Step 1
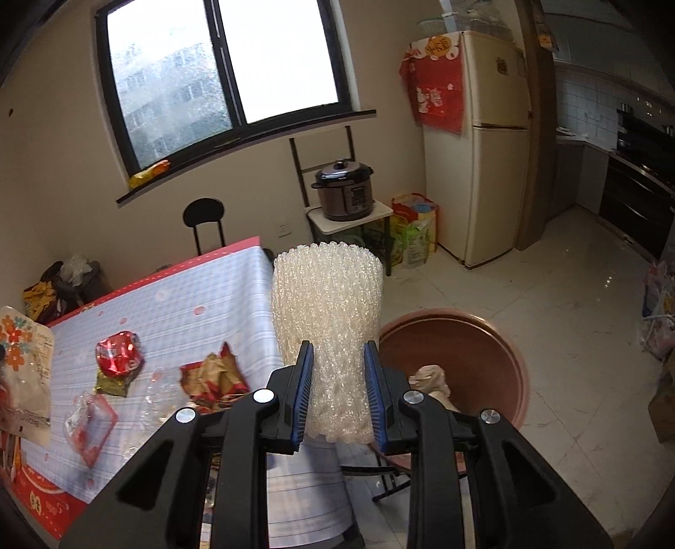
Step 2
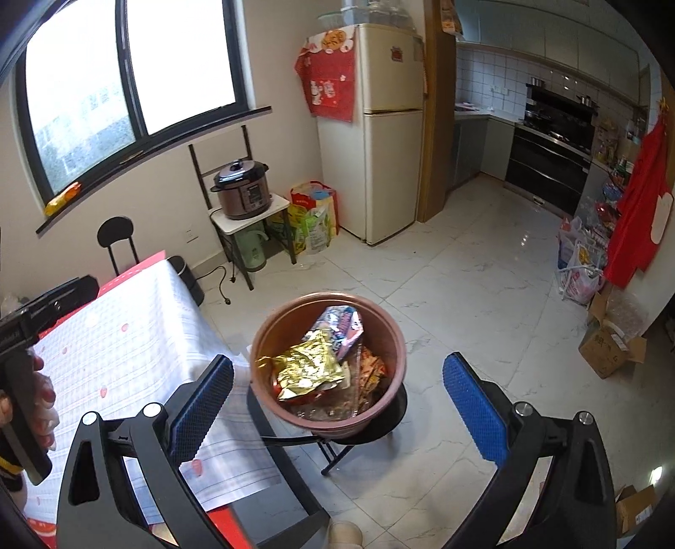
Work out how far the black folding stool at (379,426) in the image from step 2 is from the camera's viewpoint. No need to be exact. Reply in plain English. Approximately 55 cm.
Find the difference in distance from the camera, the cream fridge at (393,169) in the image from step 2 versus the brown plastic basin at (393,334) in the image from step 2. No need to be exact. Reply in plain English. Around 98 cm deeper.
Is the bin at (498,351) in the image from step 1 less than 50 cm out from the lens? yes
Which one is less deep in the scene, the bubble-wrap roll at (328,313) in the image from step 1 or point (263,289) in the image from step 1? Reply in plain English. The bubble-wrap roll at (328,313) in the image from step 1 is closest.
